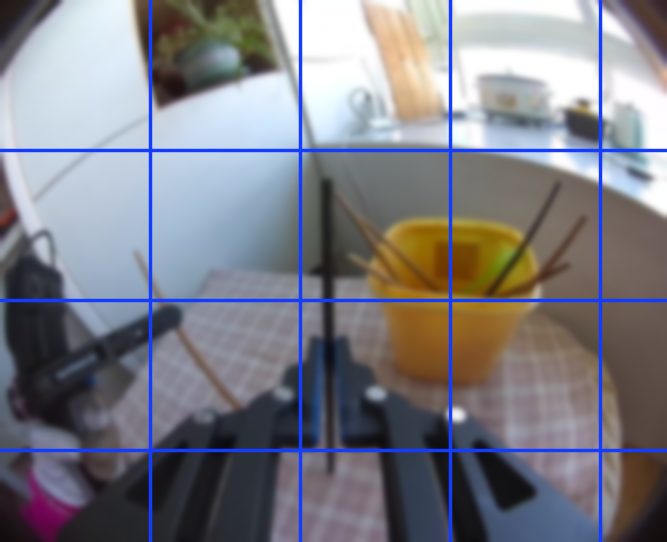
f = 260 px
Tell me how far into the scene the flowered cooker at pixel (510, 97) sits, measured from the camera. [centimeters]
Approximately 43.7 centimetres
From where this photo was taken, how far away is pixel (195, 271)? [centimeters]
Approximately 49.4 centimetres
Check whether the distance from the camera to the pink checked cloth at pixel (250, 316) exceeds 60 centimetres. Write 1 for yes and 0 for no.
0
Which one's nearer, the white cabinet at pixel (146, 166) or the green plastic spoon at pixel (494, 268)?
The green plastic spoon
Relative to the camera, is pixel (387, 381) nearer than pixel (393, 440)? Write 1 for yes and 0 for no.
0
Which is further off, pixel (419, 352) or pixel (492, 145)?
Pixel (492, 145)
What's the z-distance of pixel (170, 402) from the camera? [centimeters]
Approximately 28.7 centimetres
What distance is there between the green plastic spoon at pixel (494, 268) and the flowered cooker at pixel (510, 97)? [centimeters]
Approximately 63.4 centimetres
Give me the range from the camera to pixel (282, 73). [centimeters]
Approximately 42.8 centimetres
